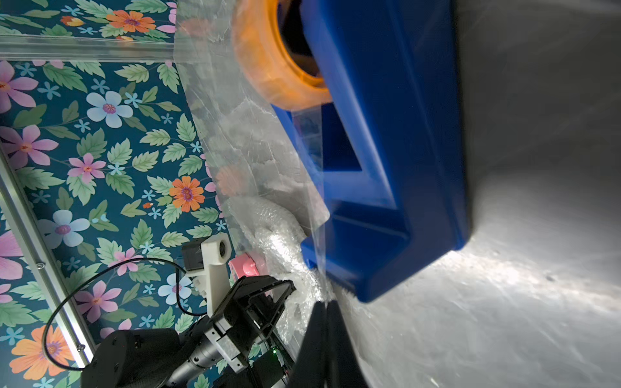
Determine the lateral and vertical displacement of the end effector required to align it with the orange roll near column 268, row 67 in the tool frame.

left: 1.5 cm, up: 9.0 cm

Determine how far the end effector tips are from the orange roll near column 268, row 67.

9.2 cm

